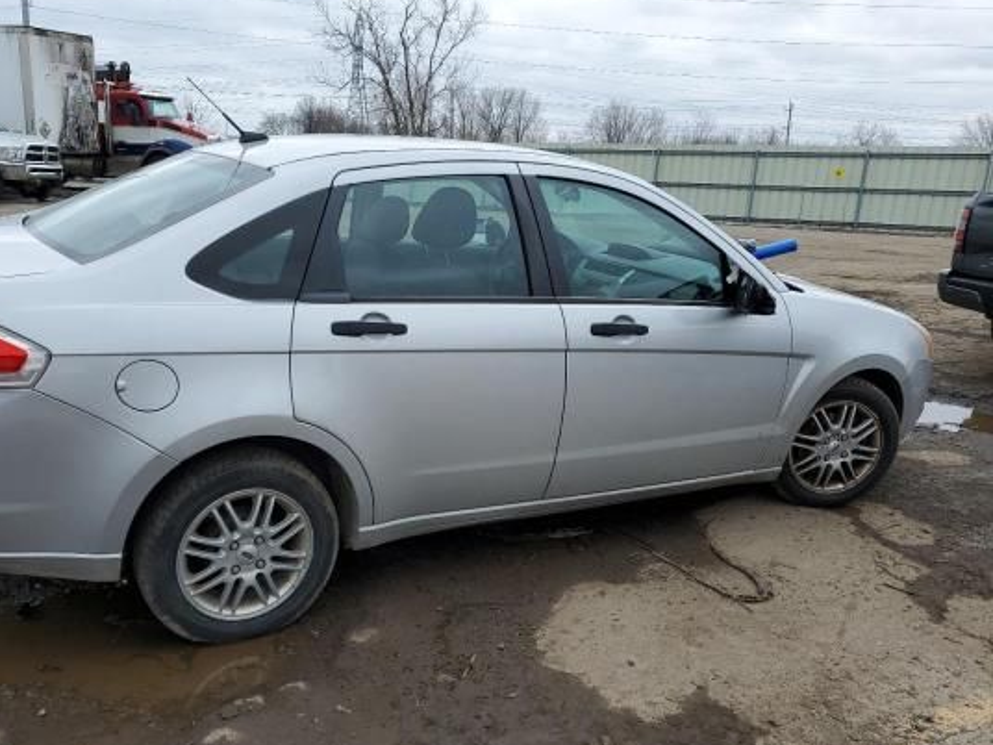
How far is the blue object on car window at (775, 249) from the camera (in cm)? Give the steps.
Endpoints: (753, 254), (798, 244)
True span ≈ 24.7 cm
Span in the image = sqrt((798 - 753)^2 + (254 - 244)^2) = 46 px
Focal length ≈ 980 px
Distance = focal length * true span / span in the image = 980 * 24.7 / 46 = 526.2 cm
